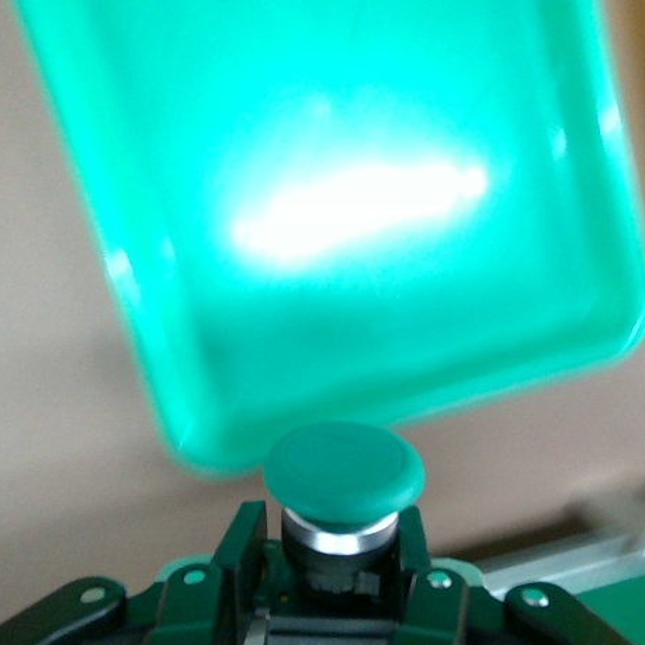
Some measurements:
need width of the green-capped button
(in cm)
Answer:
3.9cm.
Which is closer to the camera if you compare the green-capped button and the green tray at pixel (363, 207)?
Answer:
The green-capped button.
